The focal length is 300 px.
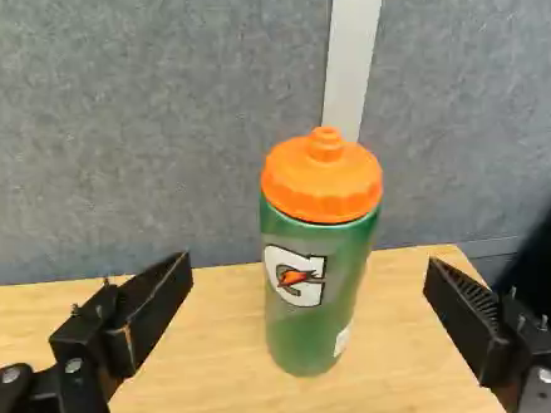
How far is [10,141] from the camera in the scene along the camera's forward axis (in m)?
0.285

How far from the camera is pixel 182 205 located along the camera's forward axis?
13.67 inches

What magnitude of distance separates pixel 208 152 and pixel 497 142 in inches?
13.29

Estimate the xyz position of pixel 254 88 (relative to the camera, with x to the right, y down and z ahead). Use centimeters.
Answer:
(-1.9, -10.8, 27.2)

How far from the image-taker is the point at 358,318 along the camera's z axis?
1.037 feet

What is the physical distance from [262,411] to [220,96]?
0.902 ft

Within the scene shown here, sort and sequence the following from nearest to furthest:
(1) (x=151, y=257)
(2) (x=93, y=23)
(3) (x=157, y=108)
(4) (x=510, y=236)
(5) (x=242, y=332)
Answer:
(2) (x=93, y=23) → (3) (x=157, y=108) → (5) (x=242, y=332) → (1) (x=151, y=257) → (4) (x=510, y=236)

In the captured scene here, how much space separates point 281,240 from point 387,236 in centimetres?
29.4

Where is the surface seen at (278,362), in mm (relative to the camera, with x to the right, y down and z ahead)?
(3, 141, 278)

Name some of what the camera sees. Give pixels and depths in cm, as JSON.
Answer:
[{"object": "green bottle", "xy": [319, 314], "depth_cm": 20.6}]

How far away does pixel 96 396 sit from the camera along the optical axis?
0.328 ft

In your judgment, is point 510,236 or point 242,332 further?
point 510,236

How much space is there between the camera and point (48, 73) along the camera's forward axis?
25.2 cm

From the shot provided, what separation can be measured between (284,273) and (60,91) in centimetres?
24.1

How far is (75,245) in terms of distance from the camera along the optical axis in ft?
1.205

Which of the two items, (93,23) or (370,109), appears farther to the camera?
(370,109)

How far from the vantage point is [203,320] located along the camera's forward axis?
12.65 inches

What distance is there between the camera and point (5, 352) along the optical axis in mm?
301
